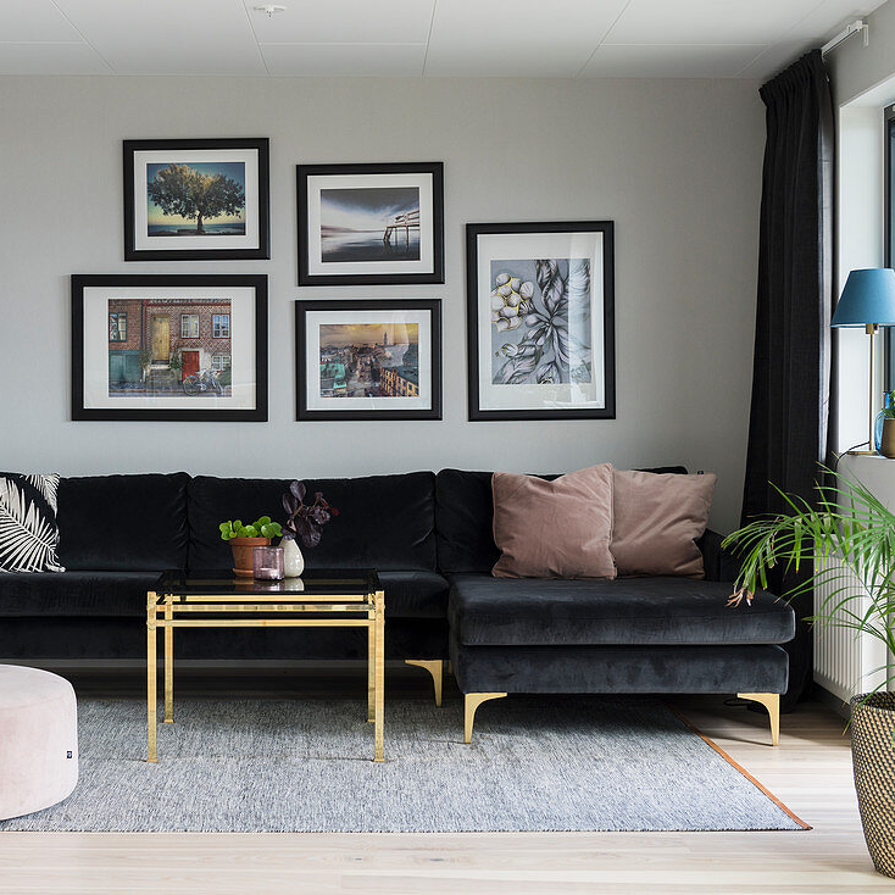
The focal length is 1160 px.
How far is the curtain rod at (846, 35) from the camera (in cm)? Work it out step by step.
Opposite edges: (820, 48), (868, 36)
True size ≈ 18.6 cm
Size in pixels = sqrt((868 - 820)^2 + (48 - 36)^2) = 49 px
Distance from the camera = focal length * true size / size in pixels = 1160 * 18.6 / 49 = 440.3 cm
